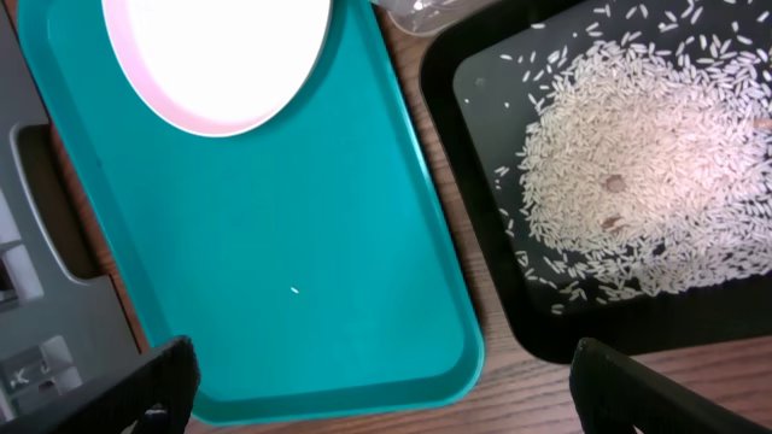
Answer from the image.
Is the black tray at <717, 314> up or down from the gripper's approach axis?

down

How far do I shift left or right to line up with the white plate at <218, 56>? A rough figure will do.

12 cm left

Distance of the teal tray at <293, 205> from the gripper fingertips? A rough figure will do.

21 cm

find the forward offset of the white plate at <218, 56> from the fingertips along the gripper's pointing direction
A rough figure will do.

23 cm

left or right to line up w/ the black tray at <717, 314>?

right

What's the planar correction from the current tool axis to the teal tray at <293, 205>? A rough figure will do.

7 cm left and 4 cm down

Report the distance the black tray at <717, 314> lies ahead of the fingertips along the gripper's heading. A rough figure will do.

9 cm

